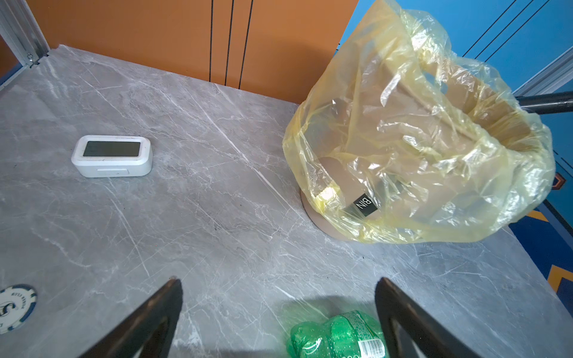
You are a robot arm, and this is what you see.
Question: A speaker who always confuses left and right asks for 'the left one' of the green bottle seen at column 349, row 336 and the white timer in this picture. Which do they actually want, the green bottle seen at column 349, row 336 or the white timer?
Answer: the green bottle

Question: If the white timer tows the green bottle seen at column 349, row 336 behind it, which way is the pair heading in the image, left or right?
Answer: left

